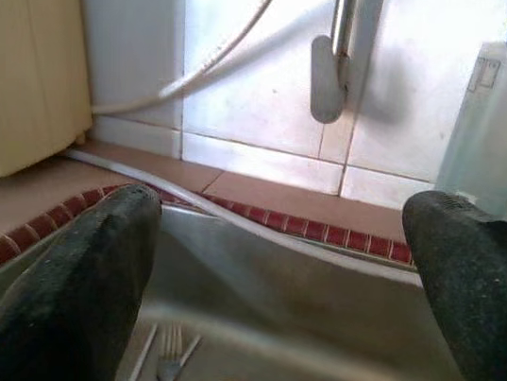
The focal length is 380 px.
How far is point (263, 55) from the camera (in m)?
0.38
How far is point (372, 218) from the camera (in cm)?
37.6
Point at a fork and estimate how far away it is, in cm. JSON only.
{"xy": [170, 349], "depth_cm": 38.5}
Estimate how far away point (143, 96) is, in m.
0.44
